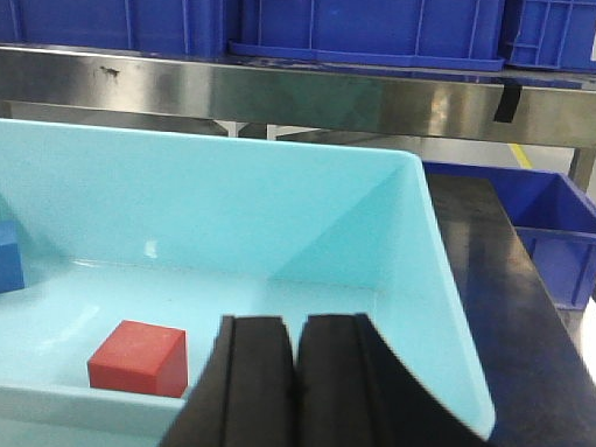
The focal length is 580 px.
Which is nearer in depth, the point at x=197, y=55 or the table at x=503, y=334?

The nearer one is the table at x=503, y=334.

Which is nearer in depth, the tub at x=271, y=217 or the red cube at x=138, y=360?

The nearer one is the red cube.

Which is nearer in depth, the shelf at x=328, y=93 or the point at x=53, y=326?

The nearer one is the point at x=53, y=326.

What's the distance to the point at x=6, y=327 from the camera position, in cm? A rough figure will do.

The camera is 35 cm from the point at x=6, y=327.

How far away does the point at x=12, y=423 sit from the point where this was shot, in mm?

192 mm.

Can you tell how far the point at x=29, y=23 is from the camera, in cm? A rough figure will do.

The camera is 66 cm from the point at x=29, y=23.

